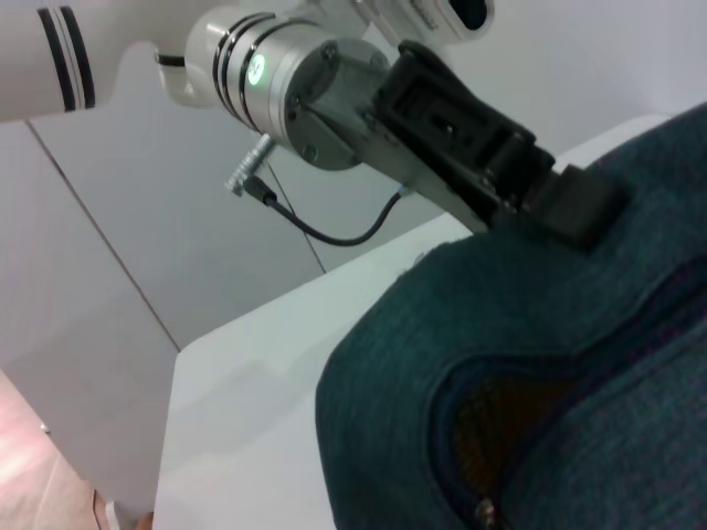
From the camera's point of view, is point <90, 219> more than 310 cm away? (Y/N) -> N
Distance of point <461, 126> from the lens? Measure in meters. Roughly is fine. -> 0.22 m
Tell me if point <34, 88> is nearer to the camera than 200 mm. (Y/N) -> N
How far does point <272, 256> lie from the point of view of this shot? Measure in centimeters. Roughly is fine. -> 158 cm
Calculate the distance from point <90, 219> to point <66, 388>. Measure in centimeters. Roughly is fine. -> 41 cm
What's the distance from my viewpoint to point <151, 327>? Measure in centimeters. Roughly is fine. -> 157 cm
